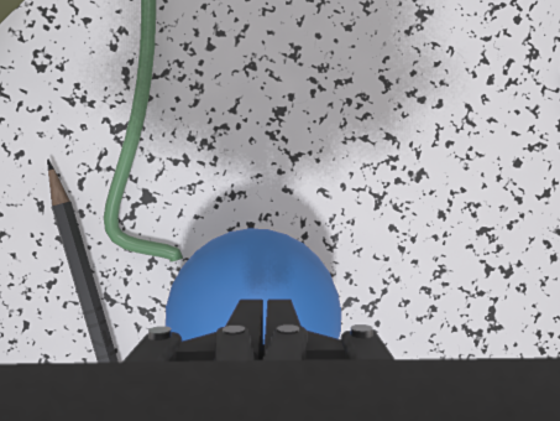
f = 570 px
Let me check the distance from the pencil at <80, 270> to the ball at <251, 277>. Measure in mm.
90 millimetres.

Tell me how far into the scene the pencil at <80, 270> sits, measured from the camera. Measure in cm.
24.5 centimetres.

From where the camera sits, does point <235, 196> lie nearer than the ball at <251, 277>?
No.

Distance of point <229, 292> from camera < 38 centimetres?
Yes.

